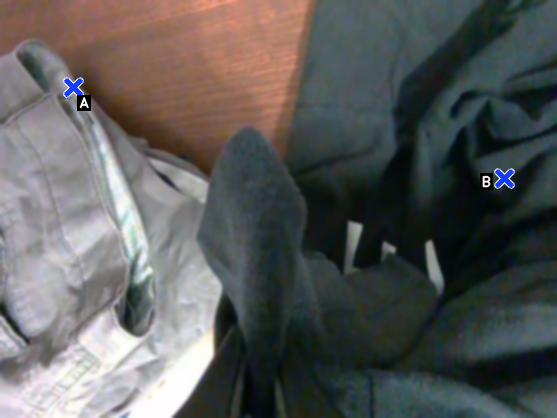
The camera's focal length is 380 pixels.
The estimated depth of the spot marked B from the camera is 24 cm.
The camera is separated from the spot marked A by 26 cm.
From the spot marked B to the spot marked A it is 30 cm.
